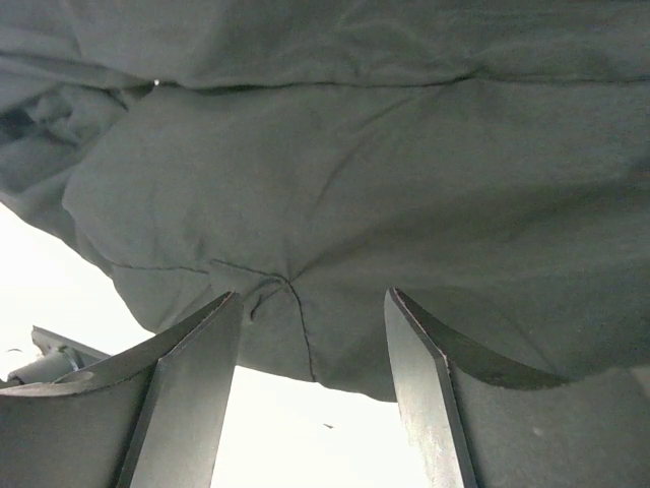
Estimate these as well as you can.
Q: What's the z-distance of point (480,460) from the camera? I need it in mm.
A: 62 millimeters.
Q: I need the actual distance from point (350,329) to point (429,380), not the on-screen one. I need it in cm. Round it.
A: 18 centimeters.
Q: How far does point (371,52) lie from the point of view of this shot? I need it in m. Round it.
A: 0.20 meters.
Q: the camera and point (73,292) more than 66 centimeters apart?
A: No.
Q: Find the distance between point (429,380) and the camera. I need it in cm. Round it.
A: 9 centimeters.
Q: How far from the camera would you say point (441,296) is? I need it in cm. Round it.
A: 22 centimeters.
